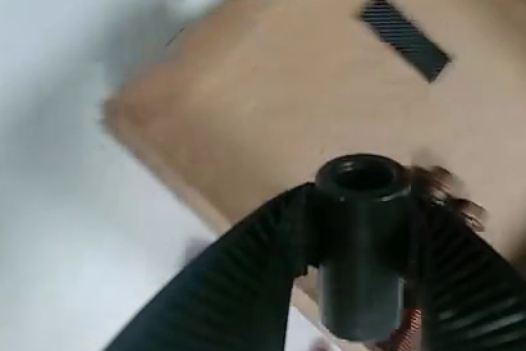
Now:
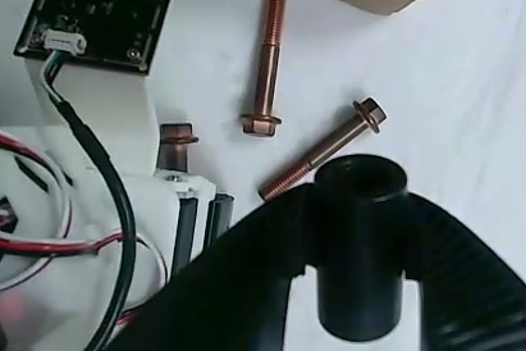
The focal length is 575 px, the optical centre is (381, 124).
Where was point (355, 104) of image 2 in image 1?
out of view
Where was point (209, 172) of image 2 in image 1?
out of view
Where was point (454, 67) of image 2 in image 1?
out of view
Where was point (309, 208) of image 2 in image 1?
on the gripper
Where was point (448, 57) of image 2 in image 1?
out of view
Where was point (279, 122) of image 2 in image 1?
out of view
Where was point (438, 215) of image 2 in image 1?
on the gripper
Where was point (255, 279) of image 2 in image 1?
on the gripper
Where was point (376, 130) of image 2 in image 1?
out of view
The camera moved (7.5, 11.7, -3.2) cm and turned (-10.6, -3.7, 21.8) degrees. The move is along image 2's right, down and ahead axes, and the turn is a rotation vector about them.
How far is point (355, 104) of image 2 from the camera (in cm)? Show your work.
In image 1: out of view, so can't triangulate
Depth ≈ 29.1 cm
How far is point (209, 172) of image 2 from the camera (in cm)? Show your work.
In image 1: out of view, so can't triangulate
Depth ≈ 28.6 cm
